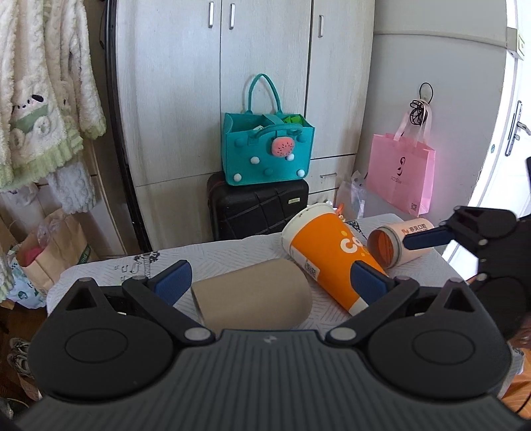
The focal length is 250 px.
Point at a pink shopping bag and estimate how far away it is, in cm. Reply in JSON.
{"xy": [401, 163], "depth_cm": 86.4}
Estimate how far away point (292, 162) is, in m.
0.82
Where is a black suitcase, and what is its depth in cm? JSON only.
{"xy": [242, 211], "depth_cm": 80.8}
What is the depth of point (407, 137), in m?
0.84
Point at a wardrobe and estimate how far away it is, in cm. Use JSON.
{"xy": [189, 59], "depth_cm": 68.1}
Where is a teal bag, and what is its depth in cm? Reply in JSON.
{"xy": [262, 149], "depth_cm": 74.5}
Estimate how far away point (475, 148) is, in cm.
58.2
